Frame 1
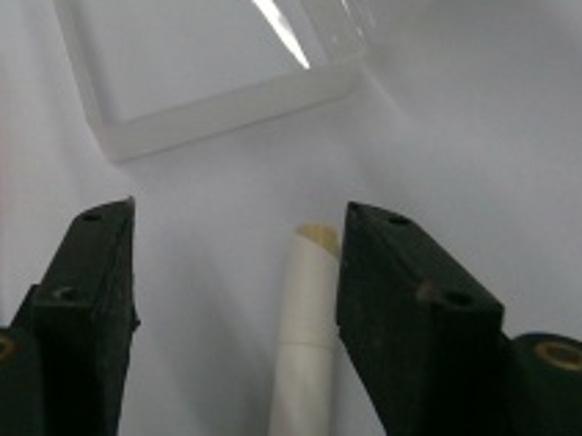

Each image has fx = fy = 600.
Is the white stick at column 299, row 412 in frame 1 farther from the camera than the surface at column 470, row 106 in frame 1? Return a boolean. False
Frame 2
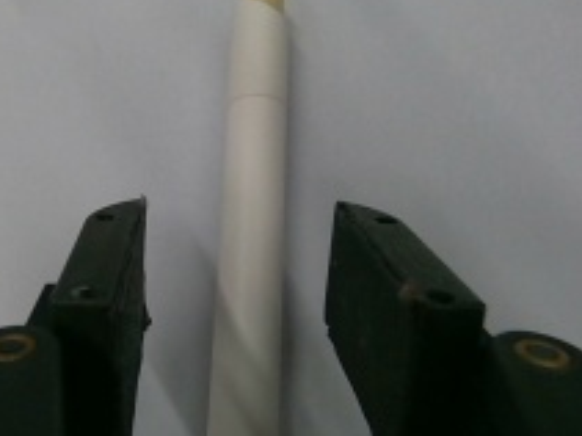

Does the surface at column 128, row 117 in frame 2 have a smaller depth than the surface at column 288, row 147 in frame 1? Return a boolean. True
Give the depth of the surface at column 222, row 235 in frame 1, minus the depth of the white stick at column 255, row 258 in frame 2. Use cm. 3.1 cm
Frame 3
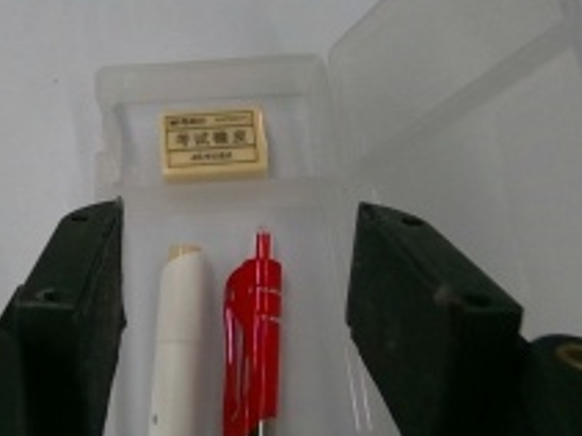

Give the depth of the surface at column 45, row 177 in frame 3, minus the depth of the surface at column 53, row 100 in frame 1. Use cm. 2.5 cm
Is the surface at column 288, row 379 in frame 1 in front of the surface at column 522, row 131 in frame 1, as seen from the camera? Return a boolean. True
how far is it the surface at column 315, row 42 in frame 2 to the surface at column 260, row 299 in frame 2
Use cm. 6.3 cm
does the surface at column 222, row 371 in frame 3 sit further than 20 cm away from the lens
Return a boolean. False
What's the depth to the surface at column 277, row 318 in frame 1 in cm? 14.7 cm
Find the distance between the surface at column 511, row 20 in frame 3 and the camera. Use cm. 12.9 cm
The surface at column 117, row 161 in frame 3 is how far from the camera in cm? 19.0 cm
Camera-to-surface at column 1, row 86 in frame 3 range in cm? 19.3 cm
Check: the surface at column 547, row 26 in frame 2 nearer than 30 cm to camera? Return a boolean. True
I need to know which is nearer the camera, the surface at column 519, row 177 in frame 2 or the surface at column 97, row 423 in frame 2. The surface at column 97, row 423 in frame 2
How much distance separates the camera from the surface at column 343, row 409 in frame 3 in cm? 17.4 cm
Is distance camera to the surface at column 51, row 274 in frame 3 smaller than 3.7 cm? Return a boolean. False
